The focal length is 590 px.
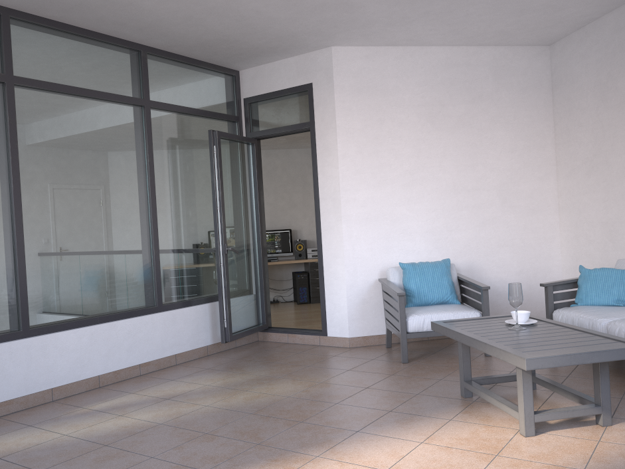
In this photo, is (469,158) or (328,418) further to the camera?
(469,158)

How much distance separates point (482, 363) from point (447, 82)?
2770mm

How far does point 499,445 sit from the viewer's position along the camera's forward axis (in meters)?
3.02

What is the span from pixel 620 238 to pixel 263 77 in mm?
3765

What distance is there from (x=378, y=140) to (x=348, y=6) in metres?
1.44

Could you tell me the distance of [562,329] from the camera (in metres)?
3.57

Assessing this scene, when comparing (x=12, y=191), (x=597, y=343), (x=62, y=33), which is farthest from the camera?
(x=62, y=33)

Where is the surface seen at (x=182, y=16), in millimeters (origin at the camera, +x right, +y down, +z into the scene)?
(-1025, -1719, 4654)

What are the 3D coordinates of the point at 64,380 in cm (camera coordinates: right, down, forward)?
(-188, 111, 450)

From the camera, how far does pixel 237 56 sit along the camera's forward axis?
229 inches

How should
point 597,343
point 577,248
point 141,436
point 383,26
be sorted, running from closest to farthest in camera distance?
point 597,343
point 141,436
point 383,26
point 577,248

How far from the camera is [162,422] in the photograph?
3.76 meters

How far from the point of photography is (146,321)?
5.14 metres

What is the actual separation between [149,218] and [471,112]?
10.8 ft

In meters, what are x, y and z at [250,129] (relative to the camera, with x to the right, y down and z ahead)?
(-0.66, -1.12, 6.28)

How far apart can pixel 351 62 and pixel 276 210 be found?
5003mm

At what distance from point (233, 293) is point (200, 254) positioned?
0.50 metres

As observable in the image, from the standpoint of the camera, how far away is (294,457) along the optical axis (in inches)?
119

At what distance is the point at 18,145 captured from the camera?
4.35 metres

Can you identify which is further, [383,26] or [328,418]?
[383,26]

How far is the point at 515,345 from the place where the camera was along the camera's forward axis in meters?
3.21

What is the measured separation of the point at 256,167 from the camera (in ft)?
20.3

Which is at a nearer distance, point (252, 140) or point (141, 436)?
point (141, 436)
